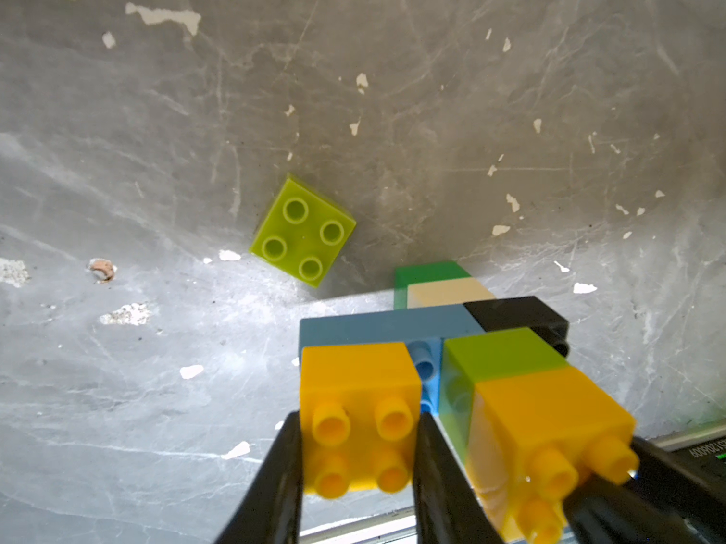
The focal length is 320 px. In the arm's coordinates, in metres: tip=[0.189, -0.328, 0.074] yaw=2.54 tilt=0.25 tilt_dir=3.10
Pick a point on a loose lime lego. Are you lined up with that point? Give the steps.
Loose lime lego: at (303, 231)
Going straight down, the gripper lands at: (352, 433)
Gap right in the picture ≈ -0.008 m
Gap up in the picture ≈ 0.045 m
Picture right, in the arm's axes = (cos(yaw), sin(yaw)) = (cos(2.54), sin(2.54)) = (-0.824, 0.566)
Picture up, in the arm's axes = (-sin(yaw), cos(yaw)) = (-0.566, -0.824)
Move = gap right · picture right + gap up · picture up = -0.008 · (-0.824, 0.566) + 0.045 · (-0.566, -0.824) = (-0.019, -0.042) m
Target = tip + move = (0.189, -0.328) + (-0.019, -0.042) = (0.170, -0.370) m
Distance to move = √((-0.019)² + (-0.042)²) = 0.046 m
Lined up (within 0.02 m)? 0.046 ≥ 0.02, so no
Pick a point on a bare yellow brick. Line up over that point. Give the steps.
Bare yellow brick: at (357, 378)
Going straight down, the gripper lands at: (352, 433)
Gap right in the picture ≈ 0.002 m
Gap up in the picture ≈ 0.021 m
Picture right, in the arm's axes = (cos(yaw), sin(yaw)) = (cos(2.54), sin(2.54)) = (-0.824, 0.566)
Picture up, in the arm's axes = (-sin(yaw), cos(yaw)) = (-0.566, -0.824)
Move = gap right · picture right + gap up · picture up = 0.002 · (-0.824, 0.566) + 0.021 · (-0.566, -0.824) = (-0.014, -0.016) m
Target = tip + move = (0.189, -0.328) + (-0.014, -0.016) = (0.175, -0.344) m
Distance to move = √((-0.014)² + (-0.016)²) = 0.021 m
Lined up to begin with (within 0.02 m)? 0.021 ≥ 0.02, so no
